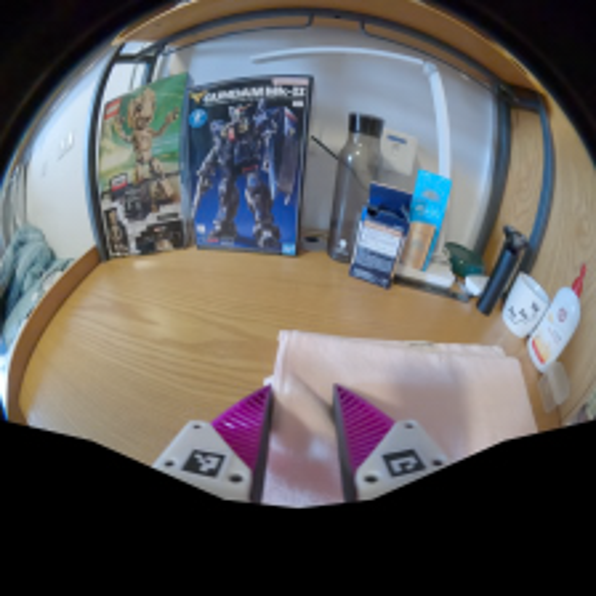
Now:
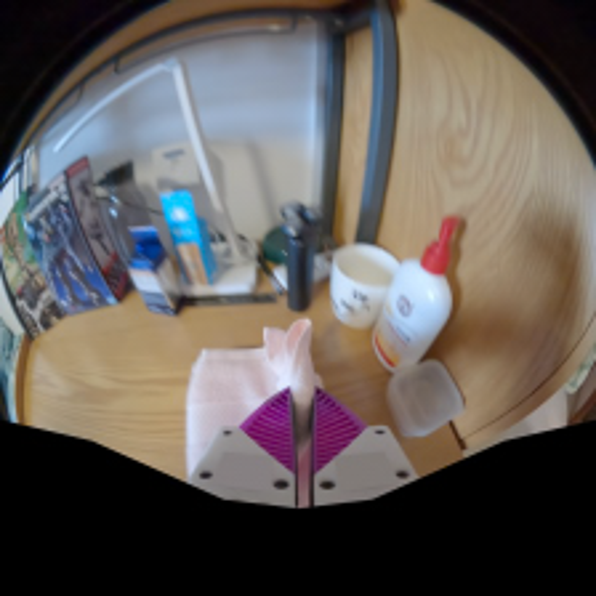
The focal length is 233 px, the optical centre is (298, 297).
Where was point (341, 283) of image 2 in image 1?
[525, 295]
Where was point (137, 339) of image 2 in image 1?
[341, 299]
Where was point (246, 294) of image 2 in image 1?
[445, 288]
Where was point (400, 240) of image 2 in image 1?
[547, 277]
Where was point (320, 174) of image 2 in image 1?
[485, 210]
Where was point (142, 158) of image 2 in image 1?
hidden
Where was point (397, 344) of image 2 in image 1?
[551, 343]
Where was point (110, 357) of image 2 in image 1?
[298, 310]
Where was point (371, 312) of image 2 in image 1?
[534, 322]
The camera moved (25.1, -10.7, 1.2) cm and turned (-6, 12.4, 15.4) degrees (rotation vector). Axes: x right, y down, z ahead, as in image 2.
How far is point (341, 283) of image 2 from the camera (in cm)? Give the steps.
Match in image 1: (525, 295)
Lens distortion: too large to triangulate
Depth ≈ 29.3 cm
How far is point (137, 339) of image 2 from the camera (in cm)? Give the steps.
Match in image 1: (341, 299)
Lens distortion: too large to triangulate
Depth ≈ 31.2 cm
